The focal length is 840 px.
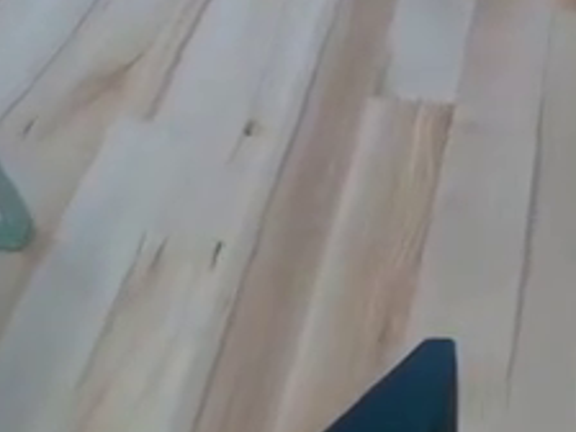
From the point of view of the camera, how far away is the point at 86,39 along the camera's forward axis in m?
0.513

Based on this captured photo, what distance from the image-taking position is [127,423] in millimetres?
348

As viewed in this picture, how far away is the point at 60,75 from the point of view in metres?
0.496

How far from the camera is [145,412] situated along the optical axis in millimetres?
350

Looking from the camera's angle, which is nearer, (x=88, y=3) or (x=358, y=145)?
(x=358, y=145)

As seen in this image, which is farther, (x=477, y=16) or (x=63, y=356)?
(x=477, y=16)

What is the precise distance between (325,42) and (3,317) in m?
0.218

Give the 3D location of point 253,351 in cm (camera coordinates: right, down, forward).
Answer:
(-1.3, 5.7, 35.7)

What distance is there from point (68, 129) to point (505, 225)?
23.7 centimetres

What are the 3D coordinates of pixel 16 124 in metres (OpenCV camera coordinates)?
(-0.139, -0.048, 0.475)

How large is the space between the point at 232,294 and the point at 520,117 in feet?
0.549

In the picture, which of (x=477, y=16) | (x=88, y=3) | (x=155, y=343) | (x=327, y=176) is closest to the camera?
(x=155, y=343)

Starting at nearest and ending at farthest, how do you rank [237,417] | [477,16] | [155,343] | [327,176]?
[237,417]
[155,343]
[327,176]
[477,16]

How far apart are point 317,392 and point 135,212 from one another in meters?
0.137

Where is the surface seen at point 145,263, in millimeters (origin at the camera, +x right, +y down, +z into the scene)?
(-63, 22, 399)

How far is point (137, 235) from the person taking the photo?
1.345 feet

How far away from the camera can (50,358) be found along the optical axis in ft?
1.234

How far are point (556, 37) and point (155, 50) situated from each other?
0.739 feet

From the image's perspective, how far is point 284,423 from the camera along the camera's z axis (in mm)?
332

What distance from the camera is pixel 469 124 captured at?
41.3cm

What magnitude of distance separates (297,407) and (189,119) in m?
0.181

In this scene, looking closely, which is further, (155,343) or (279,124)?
(279,124)

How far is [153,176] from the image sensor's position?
0.433 m
